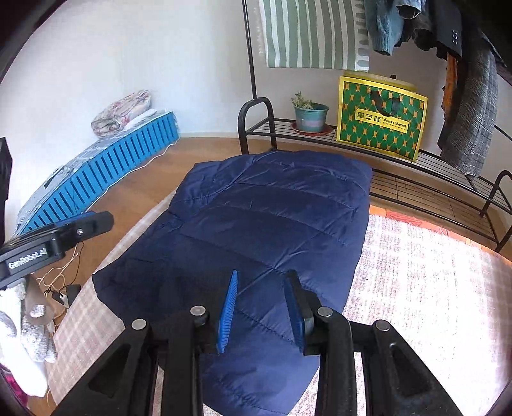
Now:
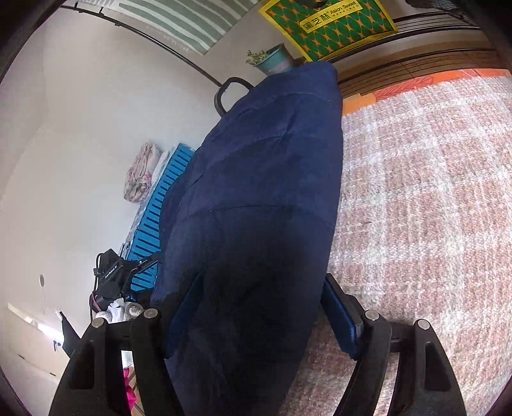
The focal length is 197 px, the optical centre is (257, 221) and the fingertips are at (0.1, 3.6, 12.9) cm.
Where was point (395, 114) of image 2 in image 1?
[393, 231]
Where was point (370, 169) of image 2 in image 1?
[371, 253]
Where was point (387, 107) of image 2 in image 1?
[390, 224]
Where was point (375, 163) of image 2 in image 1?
[374, 251]
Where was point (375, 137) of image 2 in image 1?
[378, 237]
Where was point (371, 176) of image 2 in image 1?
[370, 257]
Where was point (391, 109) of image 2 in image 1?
[392, 227]
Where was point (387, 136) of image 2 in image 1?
[385, 241]
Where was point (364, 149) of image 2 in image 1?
[371, 241]
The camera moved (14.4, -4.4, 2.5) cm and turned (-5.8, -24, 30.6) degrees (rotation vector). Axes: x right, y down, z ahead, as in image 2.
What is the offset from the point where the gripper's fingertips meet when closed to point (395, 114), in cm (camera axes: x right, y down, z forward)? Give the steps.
In image 1: (393, 231)
Lens distortion: too large to triangulate
Depth ≈ 11.7 cm
Right of the camera ≈ 11.7 cm
Down from the camera ≈ -9.1 cm
Offset = (right, down, depth) − fingertips = (11.7, -9.1, 11.7) − (0.1, 3.6, 12.9) = (11.6, -12.7, -1.2) cm
Is that point where the fingertips would close? no
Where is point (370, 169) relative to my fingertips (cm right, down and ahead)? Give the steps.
In image 1: (371, 253)
Lens distortion: too large to triangulate
Depth ≈ 12.0 cm
Right of the camera ≈ 8.1 cm
Down from the camera ≈ -3.7 cm
Offset = (right, down, depth) − fingertips = (8.1, -3.7, 12.0) − (0.1, 3.6, 12.9) = (8.0, -7.3, -0.9) cm
Is that point where the fingertips would close? no
